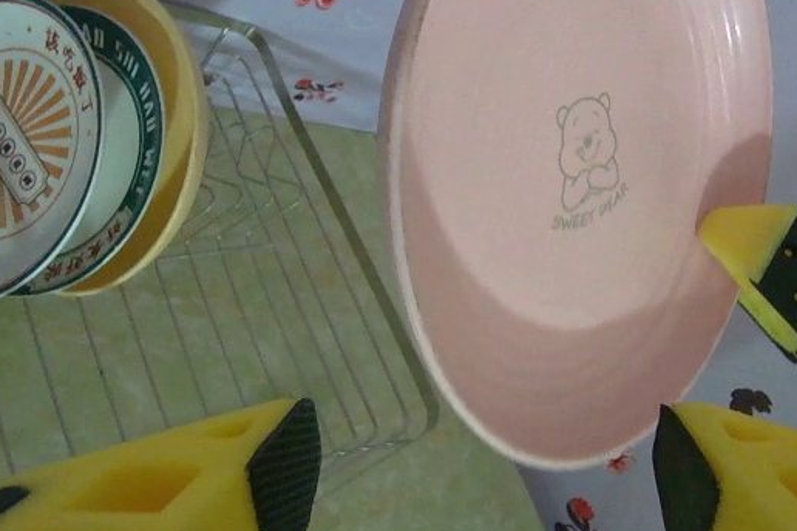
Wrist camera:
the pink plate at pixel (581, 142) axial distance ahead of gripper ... 4.9 inches
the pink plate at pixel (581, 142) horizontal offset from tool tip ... 1.2 inches to the right
